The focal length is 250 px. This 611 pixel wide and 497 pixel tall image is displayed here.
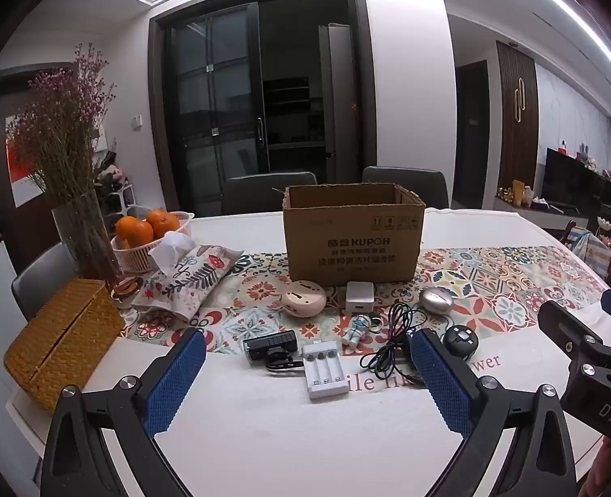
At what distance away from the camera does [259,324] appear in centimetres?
36.1

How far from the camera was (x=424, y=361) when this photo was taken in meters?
0.089

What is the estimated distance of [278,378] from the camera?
0.274 metres

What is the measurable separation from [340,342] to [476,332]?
213mm

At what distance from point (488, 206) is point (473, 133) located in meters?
1.038

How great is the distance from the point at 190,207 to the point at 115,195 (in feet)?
2.097

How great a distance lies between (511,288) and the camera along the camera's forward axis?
36.8 cm

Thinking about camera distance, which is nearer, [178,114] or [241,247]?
[241,247]

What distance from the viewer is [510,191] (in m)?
1.974

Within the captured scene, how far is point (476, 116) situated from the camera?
7.562ft

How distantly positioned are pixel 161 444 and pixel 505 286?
0.621m

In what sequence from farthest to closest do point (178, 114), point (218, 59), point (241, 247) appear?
point (178, 114)
point (218, 59)
point (241, 247)

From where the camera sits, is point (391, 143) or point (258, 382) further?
point (391, 143)

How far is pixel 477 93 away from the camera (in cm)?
210.6

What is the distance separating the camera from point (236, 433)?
0.678 feet

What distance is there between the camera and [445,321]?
32.8 centimetres

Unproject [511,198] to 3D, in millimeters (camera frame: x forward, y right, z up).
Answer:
(1952, 2215, 570)

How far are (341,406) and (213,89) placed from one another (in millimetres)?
1849

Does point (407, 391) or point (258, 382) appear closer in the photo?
point (407, 391)

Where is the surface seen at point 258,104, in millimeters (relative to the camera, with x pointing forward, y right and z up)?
(1425, -309, 955)

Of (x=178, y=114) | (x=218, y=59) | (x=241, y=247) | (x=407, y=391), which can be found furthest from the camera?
(x=178, y=114)

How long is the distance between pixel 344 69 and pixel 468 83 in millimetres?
2310

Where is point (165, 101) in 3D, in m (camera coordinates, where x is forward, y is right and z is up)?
(1.388, -1.038, 1.099)
